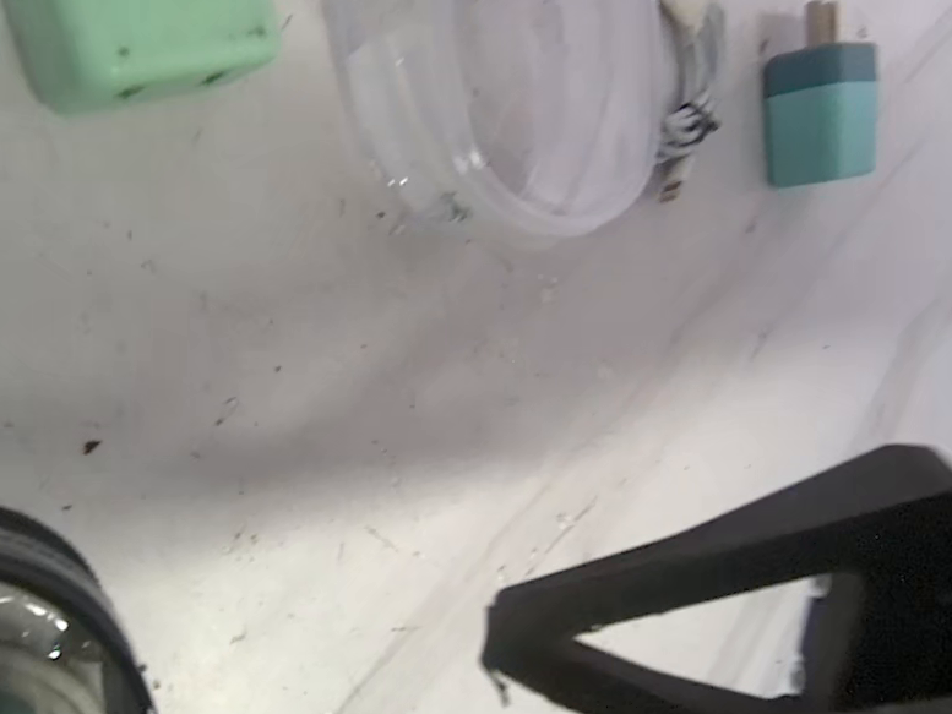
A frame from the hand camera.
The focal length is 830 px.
Does the teal-blue adapter at pixel [819, 112] measure wider than 2 centimetres across? Return a boolean. Answer: True
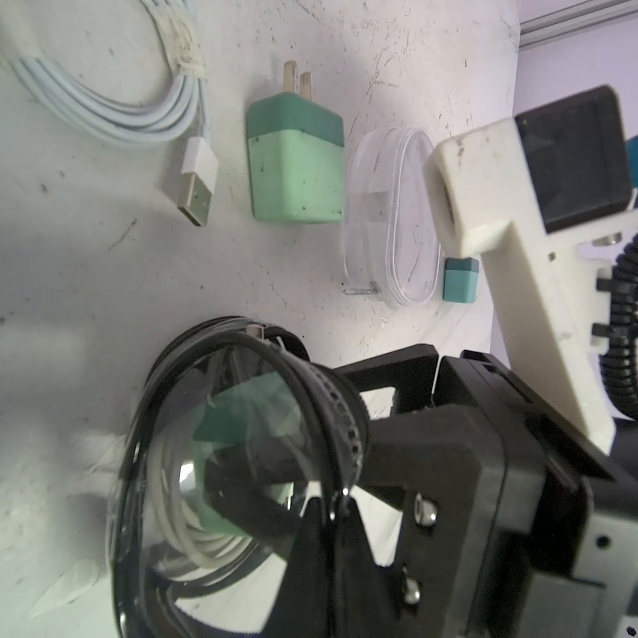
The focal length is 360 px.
Does the loose mint green adapter at pixel [296, 160] measure wider than 2 centimetres across? Return a boolean. Answer: True
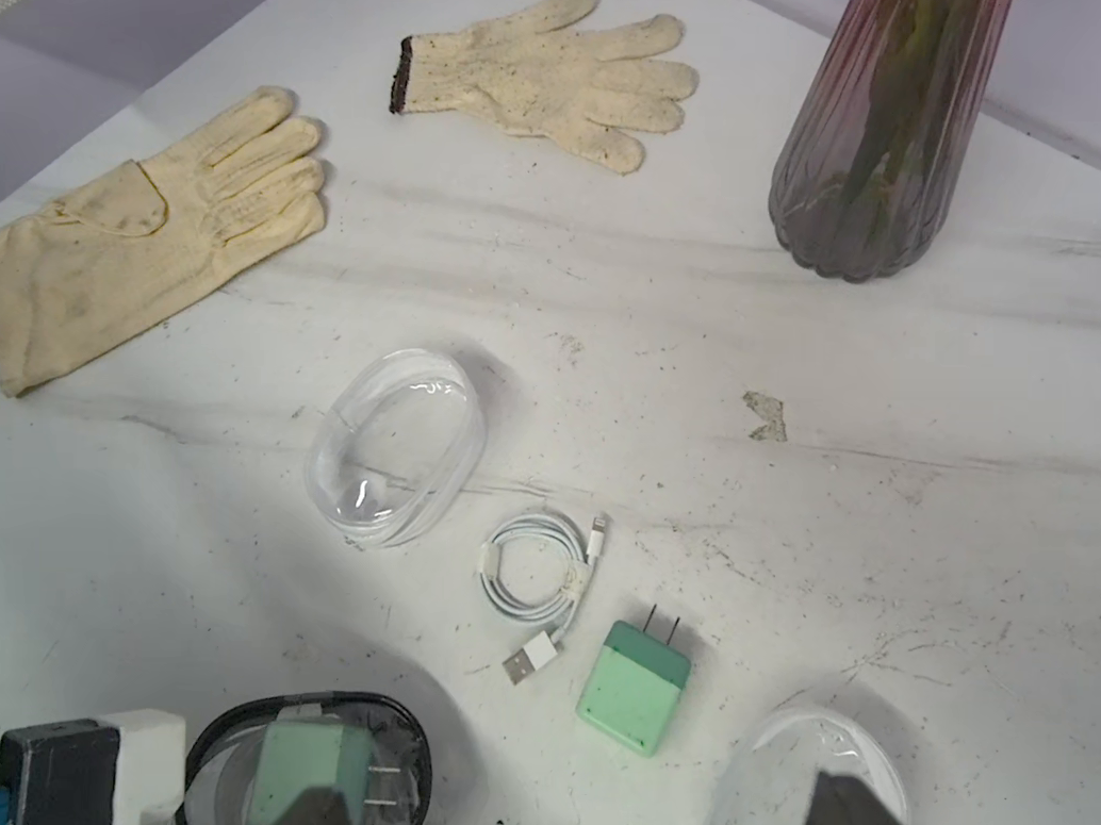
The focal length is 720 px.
Does the mint green plug adapter at pixel [635, 685] measure wider than 10 centimetres across? Return a boolean. Answer: False
